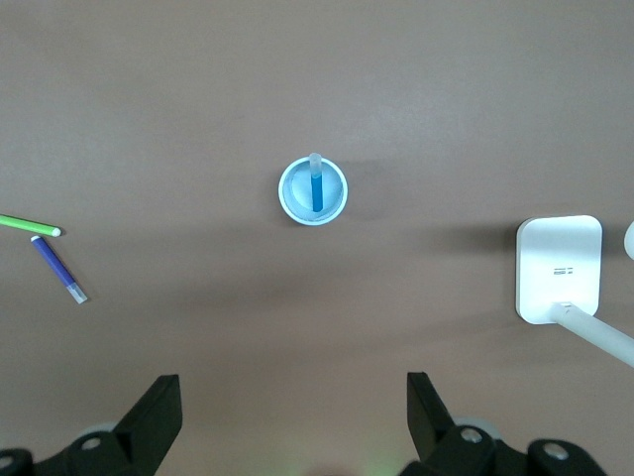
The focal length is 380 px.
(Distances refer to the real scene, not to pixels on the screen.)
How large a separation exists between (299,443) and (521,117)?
648 millimetres

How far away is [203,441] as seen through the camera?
690 millimetres

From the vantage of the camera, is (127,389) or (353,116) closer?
(353,116)

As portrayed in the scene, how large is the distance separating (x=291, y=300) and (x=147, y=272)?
24.6 centimetres

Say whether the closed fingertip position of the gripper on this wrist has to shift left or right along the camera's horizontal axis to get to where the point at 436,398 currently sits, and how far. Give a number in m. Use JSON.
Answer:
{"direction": "right", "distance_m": 0.050}

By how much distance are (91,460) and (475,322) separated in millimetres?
614

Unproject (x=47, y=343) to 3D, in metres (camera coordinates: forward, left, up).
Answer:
(0.671, 0.481, -0.184)

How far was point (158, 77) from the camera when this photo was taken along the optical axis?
0.58m

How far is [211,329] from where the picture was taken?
2.126 ft

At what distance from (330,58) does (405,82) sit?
4.56 inches

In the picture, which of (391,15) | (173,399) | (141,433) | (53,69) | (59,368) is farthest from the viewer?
(59,368)

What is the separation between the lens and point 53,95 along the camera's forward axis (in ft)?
1.94

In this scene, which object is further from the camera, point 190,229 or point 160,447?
point 190,229

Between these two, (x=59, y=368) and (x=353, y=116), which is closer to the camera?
(x=353, y=116)

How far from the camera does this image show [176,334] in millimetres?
653

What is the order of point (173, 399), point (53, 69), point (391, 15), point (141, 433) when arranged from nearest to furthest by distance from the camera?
point (141, 433), point (173, 399), point (391, 15), point (53, 69)

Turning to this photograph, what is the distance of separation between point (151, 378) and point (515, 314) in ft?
2.06

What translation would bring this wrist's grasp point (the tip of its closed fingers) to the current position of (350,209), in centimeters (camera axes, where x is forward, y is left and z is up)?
(43.4, -5.9, 10.6)

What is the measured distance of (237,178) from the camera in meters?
0.60

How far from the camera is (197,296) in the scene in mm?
638

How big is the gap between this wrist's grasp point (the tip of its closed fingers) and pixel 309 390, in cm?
53.4

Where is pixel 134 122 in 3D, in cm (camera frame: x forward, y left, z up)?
(59.2, 28.8, 18.2)

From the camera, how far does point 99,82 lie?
1.914ft

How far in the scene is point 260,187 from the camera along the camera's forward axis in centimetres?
60.0

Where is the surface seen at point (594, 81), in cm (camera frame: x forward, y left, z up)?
(54.3, -39.4, 22.6)

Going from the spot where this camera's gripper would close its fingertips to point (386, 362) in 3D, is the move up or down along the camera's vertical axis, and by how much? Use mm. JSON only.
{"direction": "down", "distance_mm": 146}

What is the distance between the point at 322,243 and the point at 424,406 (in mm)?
491
